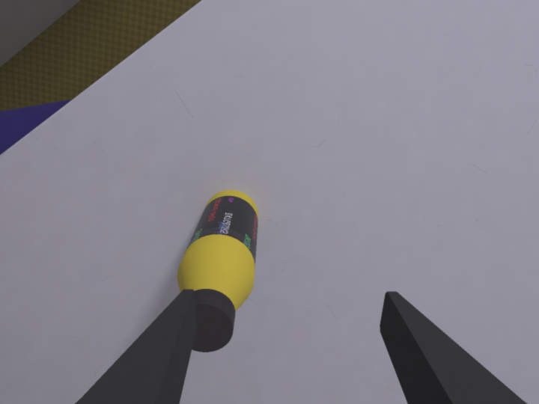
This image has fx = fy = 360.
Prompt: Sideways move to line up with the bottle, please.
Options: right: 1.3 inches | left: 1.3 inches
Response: left: 1.3 inches

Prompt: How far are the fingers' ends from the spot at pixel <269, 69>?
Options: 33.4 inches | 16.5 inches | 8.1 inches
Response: 8.1 inches

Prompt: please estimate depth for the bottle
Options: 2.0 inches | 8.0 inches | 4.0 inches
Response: 8.0 inches

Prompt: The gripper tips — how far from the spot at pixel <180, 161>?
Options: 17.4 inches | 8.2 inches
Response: 8.2 inches

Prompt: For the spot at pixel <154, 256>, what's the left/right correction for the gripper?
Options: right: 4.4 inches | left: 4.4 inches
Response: left: 4.4 inches

